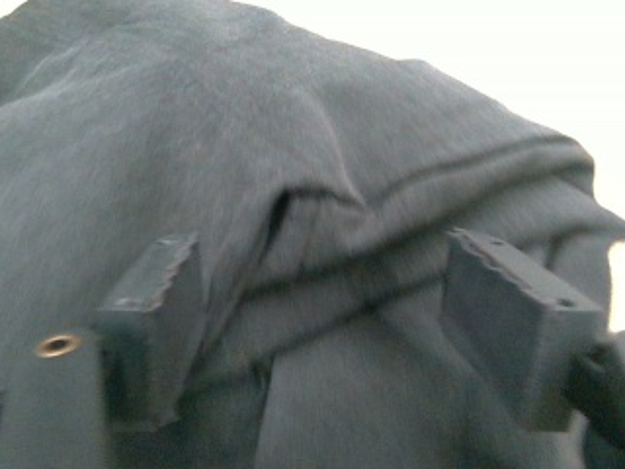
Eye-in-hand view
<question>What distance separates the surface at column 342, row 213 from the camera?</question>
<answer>approx. 11.5 centimetres</answer>
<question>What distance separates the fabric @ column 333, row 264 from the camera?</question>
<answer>approx. 11.2 centimetres</answer>
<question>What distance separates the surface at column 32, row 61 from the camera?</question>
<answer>approx. 17.3 centimetres</answer>
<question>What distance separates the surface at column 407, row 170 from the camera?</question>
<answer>approx. 12.3 centimetres</answer>
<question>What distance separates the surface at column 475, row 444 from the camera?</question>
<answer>approx. 9.4 centimetres</answer>
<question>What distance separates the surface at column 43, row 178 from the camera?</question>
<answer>approx. 12.7 centimetres</answer>
